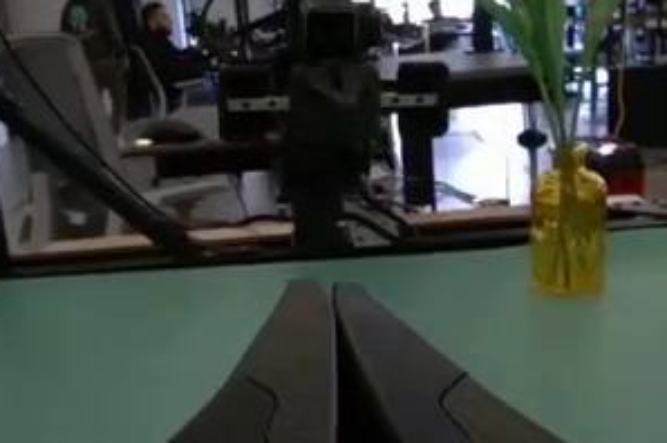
Please tell me how long the yellow vase at <571, 193> is. Reply in plain English.
=> Based on the photo, the length of the yellow vase at <571, 193> is estimated at 0.126 m.
What is the distance between the camera and the yellow vase at <571, 193>? Reply in plain English.
=> The yellow vase at <571, 193> lies at roughly 0.619 m from the camera.
